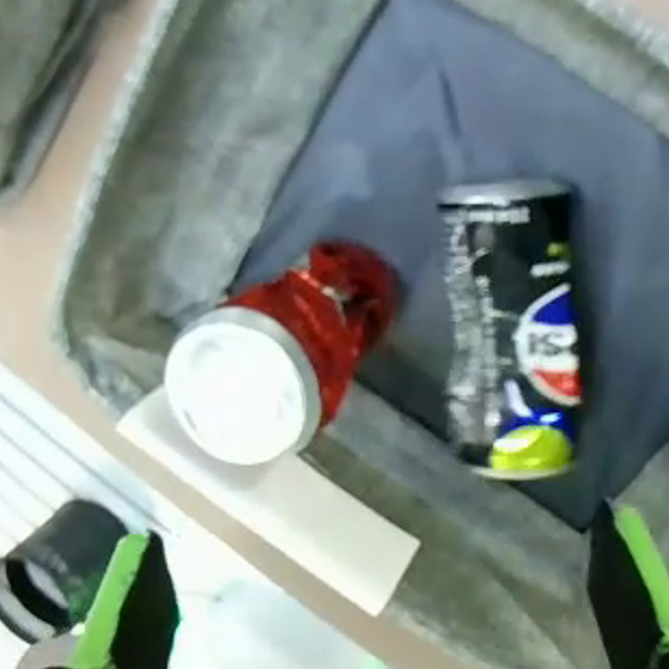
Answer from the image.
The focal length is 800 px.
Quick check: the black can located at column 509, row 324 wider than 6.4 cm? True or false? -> False
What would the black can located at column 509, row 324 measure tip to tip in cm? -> 11.4
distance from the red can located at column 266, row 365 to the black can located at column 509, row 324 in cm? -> 10.0
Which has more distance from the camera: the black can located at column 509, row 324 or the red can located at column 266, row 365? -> black can
